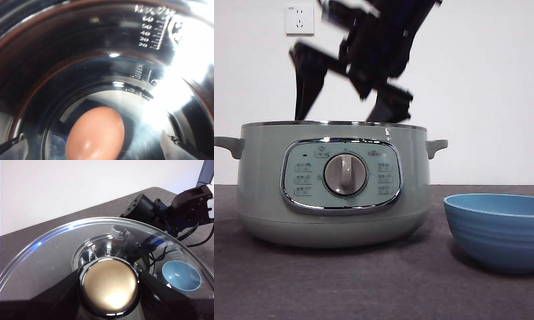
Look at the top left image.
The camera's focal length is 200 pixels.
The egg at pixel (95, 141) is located 0.3 inches from the end effector's fingertips.
